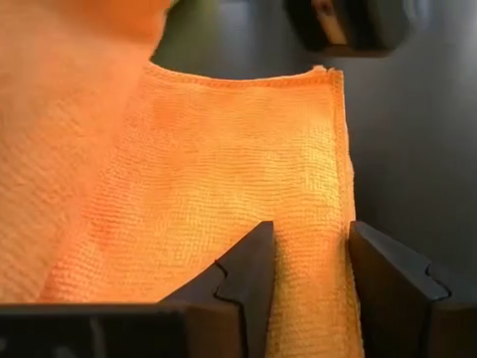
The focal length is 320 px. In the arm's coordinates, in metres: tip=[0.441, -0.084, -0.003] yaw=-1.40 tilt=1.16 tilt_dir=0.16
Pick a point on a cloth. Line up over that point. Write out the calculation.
Cloth: pixel (134, 159)
Where the gripper would land: (313, 238)
Gap right in the picture ~ -0.072 m
Gap up in the picture ~ 0.035 m
Picture right, in the arm's axes = (cos(yaw), sin(yaw)) = (cos(-1.40), sin(-1.40)) = (0.170, -0.985)
Picture up, in the arm's axes = (-sin(yaw), cos(yaw)) = (0.985, 0.170)
Move = gap right * picture right + gap up * picture up = -0.072 * (0.170, -0.985) + 0.035 * (0.985, 0.170) = (0.022, 0.077) m
Target = tip + move = (0.441, -0.084) + (0.022, 0.077) = (0.463, -0.007) m
Distance to move = sqrt(0.022**2 + 0.077**2) = 0.080 m
Lined up to begin with (within 0.02 m)? 0.080 >= 0.02, so no
